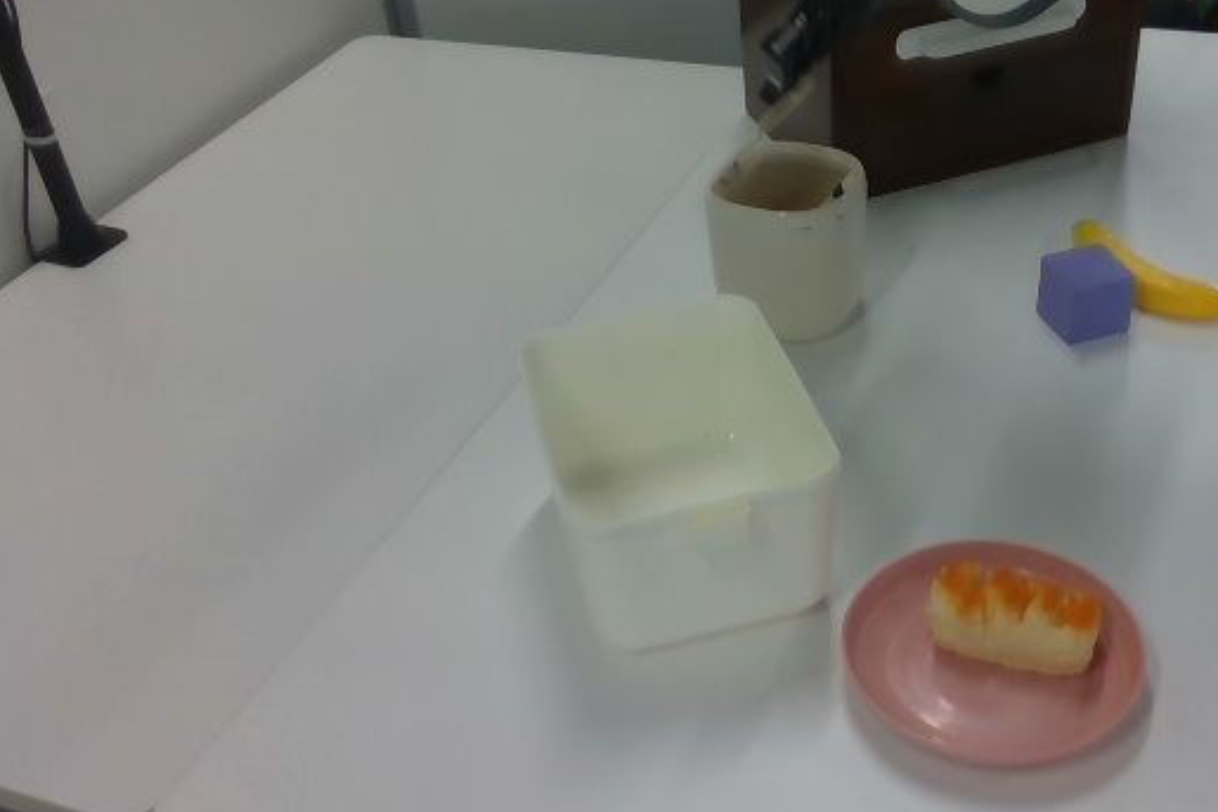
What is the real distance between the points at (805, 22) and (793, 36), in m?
0.014
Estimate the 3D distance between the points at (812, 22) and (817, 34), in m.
0.028
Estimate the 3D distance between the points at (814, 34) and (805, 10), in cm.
2.8
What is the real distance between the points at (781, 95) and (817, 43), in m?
0.075
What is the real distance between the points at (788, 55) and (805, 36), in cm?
2.4
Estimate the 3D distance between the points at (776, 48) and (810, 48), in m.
0.046
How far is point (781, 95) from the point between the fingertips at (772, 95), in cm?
1.7
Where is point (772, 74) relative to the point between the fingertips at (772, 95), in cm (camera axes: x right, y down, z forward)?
-0.1, -1.2, -3.0
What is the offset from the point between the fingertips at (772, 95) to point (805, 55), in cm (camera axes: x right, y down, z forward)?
2.5, -1.9, -6.4
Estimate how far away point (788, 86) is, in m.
1.216
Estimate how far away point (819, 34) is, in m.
1.155
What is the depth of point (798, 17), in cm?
113.4
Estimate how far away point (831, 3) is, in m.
1.113
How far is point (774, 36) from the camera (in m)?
1.137
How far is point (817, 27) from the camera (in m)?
1.141
